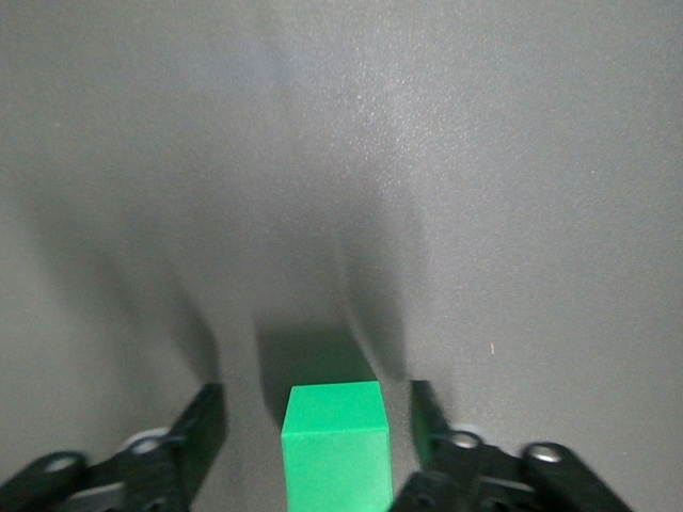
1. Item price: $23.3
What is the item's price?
The item's price is $23.3.
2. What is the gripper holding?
Nothing visible; its fingers are open.
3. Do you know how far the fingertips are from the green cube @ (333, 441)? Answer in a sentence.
The green cube @ (333, 441) sits 38 mm from the gripper's fingertips.
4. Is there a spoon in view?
No, there is no spoon in view.
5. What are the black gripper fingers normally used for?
They are normally used for grasping and holding objects.
